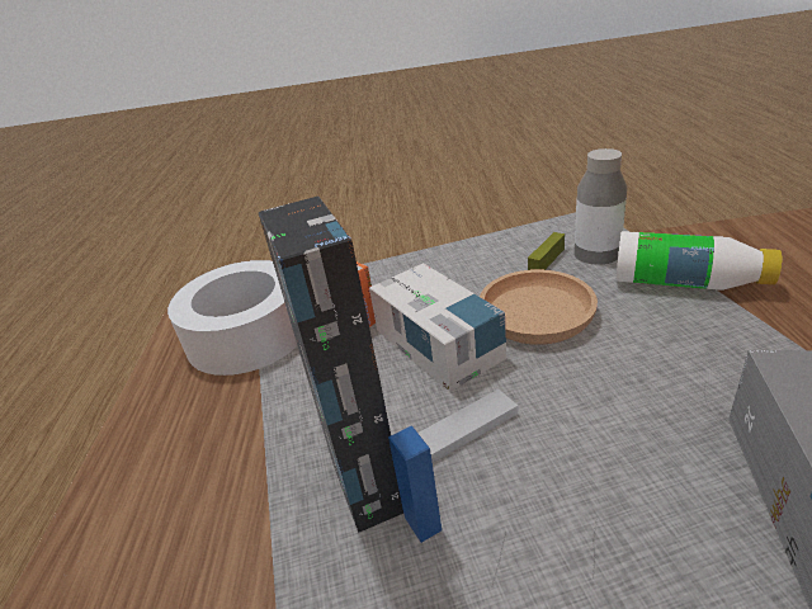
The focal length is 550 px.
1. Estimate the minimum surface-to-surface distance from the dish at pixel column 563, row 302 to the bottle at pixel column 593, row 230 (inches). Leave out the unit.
2
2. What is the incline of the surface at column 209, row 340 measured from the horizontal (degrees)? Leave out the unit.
90
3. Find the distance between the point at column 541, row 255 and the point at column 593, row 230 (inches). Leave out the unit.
2
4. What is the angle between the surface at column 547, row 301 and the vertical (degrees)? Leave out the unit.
90
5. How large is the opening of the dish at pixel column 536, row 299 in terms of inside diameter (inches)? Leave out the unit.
4
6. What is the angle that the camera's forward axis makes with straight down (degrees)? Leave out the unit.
56
